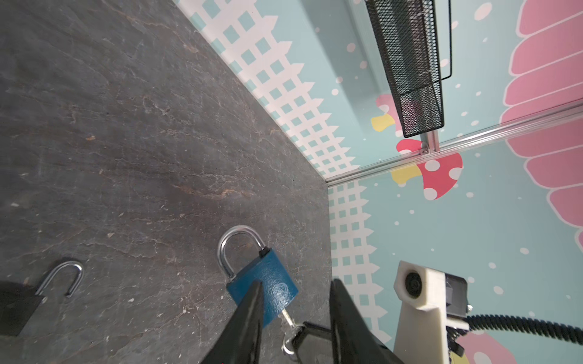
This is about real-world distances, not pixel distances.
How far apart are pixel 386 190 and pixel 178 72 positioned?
2.503 feet

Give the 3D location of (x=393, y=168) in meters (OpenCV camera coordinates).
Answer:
(0.404, -0.029, 0.839)

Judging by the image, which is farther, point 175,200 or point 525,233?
point 525,233

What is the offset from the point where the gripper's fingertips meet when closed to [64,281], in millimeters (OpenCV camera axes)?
(-228, 47, 107)

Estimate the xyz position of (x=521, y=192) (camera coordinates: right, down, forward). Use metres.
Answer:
(0.652, 0.046, 0.587)

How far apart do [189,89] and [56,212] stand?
269 millimetres

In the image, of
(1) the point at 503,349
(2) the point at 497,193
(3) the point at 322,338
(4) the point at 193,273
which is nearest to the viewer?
(3) the point at 322,338

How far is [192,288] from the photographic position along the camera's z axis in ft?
0.992

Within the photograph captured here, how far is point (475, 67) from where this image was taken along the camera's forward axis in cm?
54.5

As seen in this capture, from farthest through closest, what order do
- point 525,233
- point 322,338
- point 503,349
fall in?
point 525,233
point 503,349
point 322,338

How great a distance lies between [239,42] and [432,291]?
23.17 inches

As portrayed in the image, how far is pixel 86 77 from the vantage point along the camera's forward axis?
0.259 metres

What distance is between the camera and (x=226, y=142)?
1.451 ft

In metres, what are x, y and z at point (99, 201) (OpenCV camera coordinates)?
(-0.230, 0.028, 0.239)

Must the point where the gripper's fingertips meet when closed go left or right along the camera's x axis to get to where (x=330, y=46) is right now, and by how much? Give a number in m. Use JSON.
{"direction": "right", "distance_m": 0.090}

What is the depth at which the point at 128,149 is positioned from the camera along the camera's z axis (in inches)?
10.97

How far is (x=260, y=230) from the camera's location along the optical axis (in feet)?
1.516

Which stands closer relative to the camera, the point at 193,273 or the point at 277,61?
the point at 193,273

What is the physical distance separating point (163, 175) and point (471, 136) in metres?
0.914

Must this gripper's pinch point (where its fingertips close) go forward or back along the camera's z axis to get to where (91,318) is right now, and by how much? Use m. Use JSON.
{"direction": "forward", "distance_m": 0.116}

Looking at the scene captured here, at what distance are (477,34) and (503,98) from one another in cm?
24.8

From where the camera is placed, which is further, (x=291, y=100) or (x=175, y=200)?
(x=291, y=100)

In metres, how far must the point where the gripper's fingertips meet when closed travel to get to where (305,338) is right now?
0.071

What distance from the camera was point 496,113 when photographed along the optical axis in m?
0.649

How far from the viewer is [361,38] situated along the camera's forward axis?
504mm

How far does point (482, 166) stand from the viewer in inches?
26.52

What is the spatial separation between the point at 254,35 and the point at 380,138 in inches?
20.63
